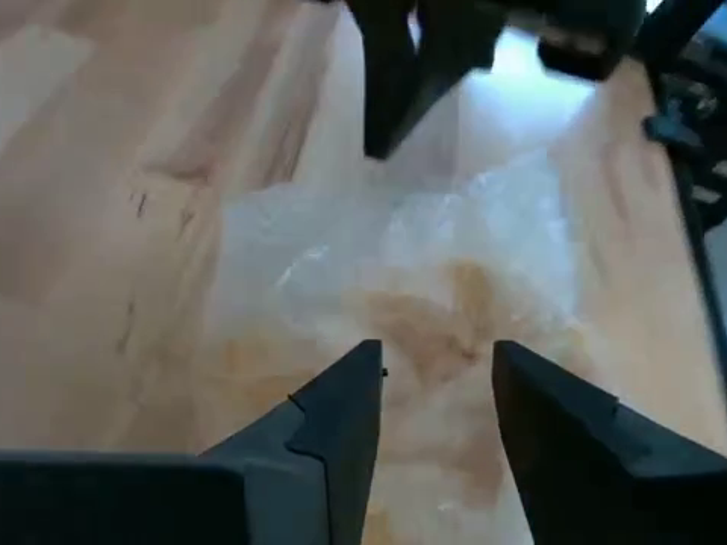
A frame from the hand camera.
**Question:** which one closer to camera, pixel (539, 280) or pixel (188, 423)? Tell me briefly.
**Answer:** Looks like pixel (188, 423).

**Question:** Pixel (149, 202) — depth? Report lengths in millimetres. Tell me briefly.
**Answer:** About 255 mm from the camera.

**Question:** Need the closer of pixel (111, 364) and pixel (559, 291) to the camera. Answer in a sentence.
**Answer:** Pixel (111, 364) sits closer.

